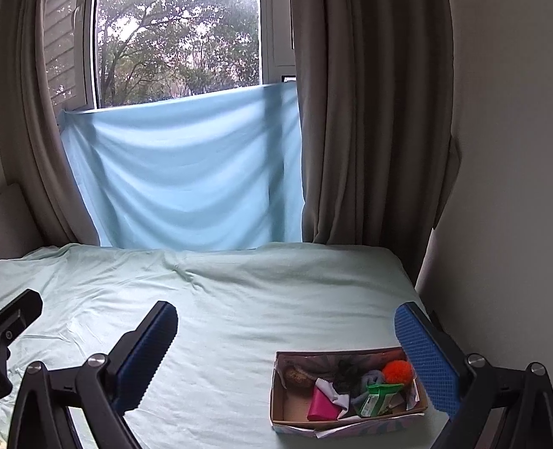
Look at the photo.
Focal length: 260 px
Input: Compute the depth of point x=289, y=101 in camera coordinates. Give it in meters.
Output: roughly 0.948 m
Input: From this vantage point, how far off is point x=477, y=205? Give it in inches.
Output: roughly 25.0 in
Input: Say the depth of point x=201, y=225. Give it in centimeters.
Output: roughly 122.7 cm
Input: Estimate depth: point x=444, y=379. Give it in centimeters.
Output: roughly 6.5 cm
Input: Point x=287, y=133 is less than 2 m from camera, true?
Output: yes
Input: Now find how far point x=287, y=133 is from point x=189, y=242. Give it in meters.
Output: roughly 0.721 m
